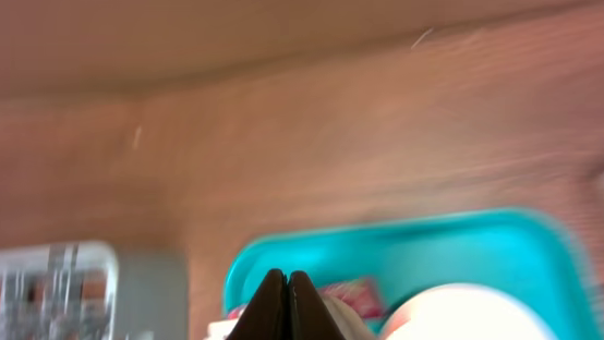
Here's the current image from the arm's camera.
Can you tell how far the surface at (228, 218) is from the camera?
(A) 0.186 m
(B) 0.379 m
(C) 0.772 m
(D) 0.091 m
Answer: B
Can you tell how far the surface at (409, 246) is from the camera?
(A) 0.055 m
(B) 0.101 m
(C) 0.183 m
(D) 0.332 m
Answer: D
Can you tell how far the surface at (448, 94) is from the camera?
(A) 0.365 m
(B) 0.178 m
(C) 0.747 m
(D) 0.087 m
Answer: A
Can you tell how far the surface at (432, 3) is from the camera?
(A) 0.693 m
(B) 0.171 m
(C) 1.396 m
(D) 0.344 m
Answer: D
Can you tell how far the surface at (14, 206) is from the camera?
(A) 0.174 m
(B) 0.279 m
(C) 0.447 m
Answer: C
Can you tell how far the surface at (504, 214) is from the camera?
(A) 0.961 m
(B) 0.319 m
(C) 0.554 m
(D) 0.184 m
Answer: B
